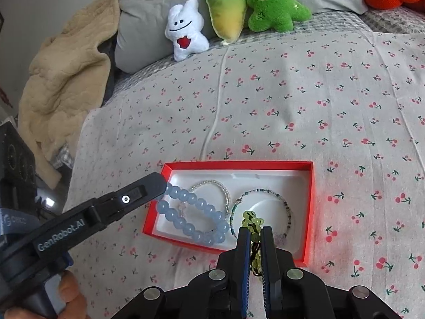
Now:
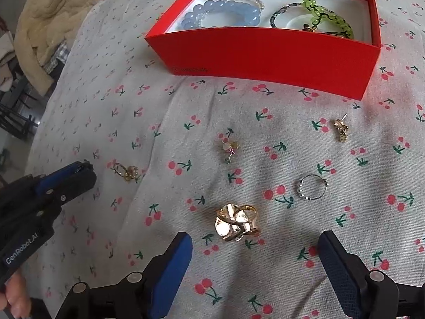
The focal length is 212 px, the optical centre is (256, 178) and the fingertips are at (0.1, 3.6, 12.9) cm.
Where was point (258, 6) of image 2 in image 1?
[223, 196]
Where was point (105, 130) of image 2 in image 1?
[131, 284]
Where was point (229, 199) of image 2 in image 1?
out of view
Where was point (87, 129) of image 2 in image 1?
[115, 277]
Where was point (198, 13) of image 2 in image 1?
[178, 212]
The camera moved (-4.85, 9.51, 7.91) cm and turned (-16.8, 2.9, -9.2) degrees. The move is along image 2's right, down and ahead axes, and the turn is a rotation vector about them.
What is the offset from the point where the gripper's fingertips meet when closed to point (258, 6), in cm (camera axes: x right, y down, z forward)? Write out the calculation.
Same point in image 1: (223, 196)
Lens distortion: too large to triangulate
Depth by eye ~ 13.9 cm
Right of the camera ~ 0.2 cm
Down from the camera ~ -15.0 cm
From the fingertips = (right, down, depth) - fingertips = (0.2, -15.0, 13.9) - (0.1, 3.6, 12.9) = (0.1, -18.6, 1.0) cm
Is that point where the fingertips would close? no
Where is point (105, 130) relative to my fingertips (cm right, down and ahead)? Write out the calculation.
Same point in image 1: (131, 284)
Lens distortion: too large to triangulate
Depth by eye ~ 17.4 cm
Right of the camera ~ -15.6 cm
Down from the camera ~ -5.0 cm
From the fingertips = (right, down, depth) - fingertips = (-15.6, -5.0, 17.4) - (0.1, 3.6, 12.9) = (-15.7, -8.6, 4.5) cm
Is that point where the fingertips would close? no
